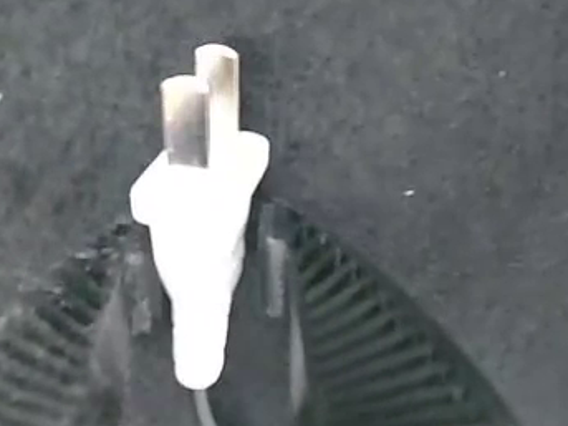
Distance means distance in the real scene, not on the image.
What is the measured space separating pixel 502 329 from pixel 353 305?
0.044 metres

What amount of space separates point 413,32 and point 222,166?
0.036m

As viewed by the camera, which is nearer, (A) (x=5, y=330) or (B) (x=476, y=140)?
(A) (x=5, y=330)

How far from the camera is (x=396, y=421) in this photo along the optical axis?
0.089m

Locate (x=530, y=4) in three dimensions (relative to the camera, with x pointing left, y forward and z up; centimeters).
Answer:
(-3.8, 11.6, 3.2)

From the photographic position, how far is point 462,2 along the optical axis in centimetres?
11.4

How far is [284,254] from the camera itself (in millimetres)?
115

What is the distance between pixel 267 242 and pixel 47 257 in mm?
35

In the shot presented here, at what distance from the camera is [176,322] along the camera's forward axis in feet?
0.393

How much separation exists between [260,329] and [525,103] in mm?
57

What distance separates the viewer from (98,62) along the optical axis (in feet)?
0.349

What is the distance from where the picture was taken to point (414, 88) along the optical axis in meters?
0.118

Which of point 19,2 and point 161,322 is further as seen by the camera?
point 161,322

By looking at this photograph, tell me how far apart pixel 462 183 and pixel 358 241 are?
0.019m

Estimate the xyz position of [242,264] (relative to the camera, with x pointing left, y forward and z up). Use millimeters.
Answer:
(7, 121, -8)

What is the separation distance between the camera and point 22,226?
0.114 meters

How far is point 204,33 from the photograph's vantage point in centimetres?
10.8

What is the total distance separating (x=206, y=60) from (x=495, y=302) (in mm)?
67

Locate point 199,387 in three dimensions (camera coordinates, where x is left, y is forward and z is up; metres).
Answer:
(0.014, 0.125, -0.028)

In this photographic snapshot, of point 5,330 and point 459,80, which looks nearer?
point 5,330

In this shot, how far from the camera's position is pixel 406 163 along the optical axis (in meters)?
0.122
